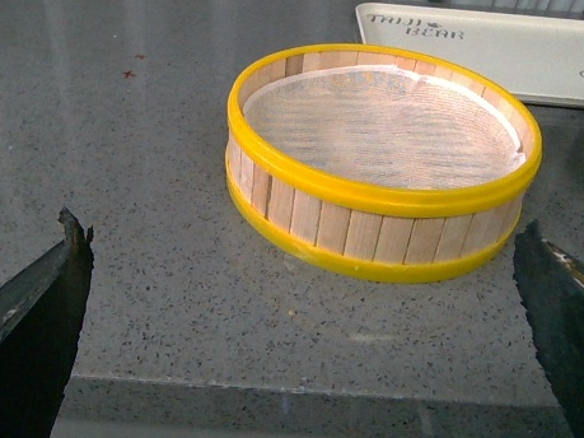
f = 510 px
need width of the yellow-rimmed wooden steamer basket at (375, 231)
180mm.
